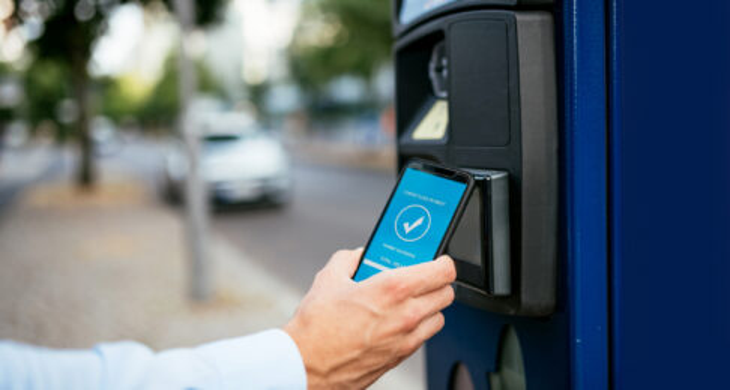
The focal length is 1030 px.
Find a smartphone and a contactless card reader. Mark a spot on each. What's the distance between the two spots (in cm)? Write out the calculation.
Smartphone: at (416, 218), depth ≈ 93.4 cm
Contactless card reader: at (484, 236), depth ≈ 94.5 cm
Gap across the image ≈ 6.5 cm
Depth gap = 94.5 - 93.4 = 1.1 cm
Straight-line distance = sqrt(gap across the image^2 + depth gap^2) = sqrt(6.5^2 + 1.1^2) = 6.6 cm
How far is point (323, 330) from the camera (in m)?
0.90
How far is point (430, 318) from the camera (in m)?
0.90
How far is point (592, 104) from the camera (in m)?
0.93
